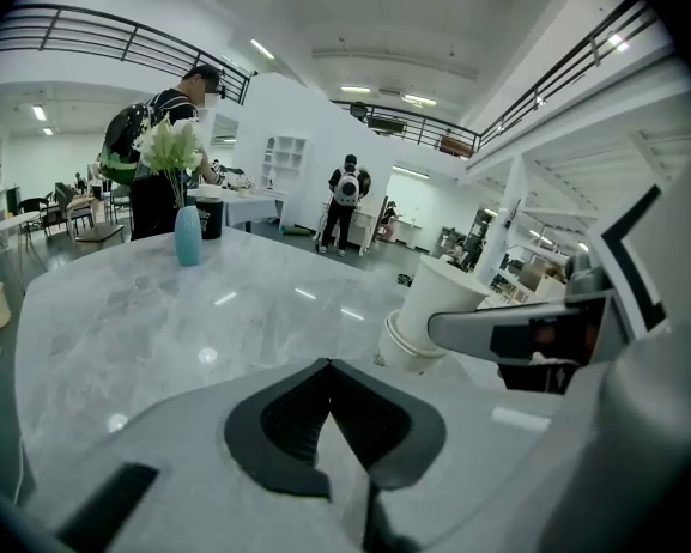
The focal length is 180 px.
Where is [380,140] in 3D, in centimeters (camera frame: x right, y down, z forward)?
(70.4, -258.8, 295.2)

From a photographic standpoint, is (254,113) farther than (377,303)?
Yes

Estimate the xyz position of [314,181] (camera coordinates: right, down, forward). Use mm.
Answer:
(-603, -1907, 3316)

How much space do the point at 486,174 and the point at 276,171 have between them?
4445 mm

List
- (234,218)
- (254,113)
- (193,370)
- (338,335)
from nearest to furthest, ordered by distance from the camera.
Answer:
1. (193,370)
2. (338,335)
3. (234,218)
4. (254,113)

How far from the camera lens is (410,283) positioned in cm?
231.5

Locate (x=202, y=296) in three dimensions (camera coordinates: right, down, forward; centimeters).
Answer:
(-23.6, 3.5, 25.0)

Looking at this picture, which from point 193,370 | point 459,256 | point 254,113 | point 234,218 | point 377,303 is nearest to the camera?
point 193,370

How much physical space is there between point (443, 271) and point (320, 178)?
3.733m

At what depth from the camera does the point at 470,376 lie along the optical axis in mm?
261

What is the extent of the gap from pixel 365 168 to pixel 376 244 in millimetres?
1933

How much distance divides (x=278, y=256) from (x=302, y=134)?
3.827 m

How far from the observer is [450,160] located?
385.8 centimetres

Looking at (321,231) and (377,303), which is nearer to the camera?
(377,303)

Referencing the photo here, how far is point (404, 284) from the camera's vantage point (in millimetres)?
2289

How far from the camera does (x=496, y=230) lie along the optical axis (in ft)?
6.855

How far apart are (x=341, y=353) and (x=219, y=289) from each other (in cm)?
23.9

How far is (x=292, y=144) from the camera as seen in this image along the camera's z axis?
2.991 m

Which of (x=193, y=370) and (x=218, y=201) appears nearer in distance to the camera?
(x=193, y=370)

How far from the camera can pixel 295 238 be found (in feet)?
10.338

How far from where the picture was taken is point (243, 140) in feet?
10.302

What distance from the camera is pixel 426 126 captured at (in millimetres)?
3755

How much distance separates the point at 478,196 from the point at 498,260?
3557 millimetres
